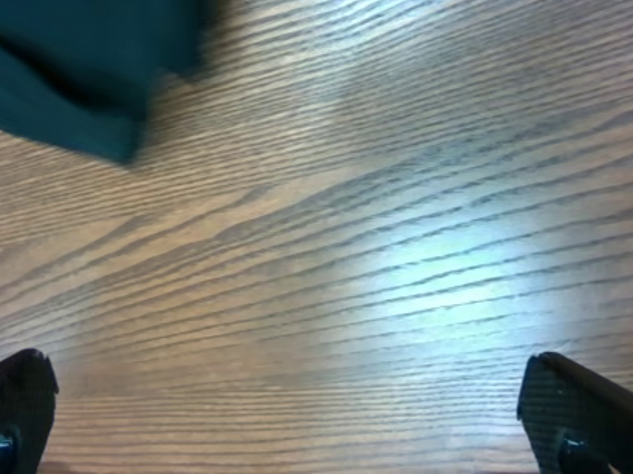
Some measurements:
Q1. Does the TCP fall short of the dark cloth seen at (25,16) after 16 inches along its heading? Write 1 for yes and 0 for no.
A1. 0

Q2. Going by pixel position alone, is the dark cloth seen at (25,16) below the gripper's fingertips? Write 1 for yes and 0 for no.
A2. 0

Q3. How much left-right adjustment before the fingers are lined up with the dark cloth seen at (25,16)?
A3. Left: 4.8 inches

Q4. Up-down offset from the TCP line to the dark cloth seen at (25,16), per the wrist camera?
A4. Up: 2.0 inches

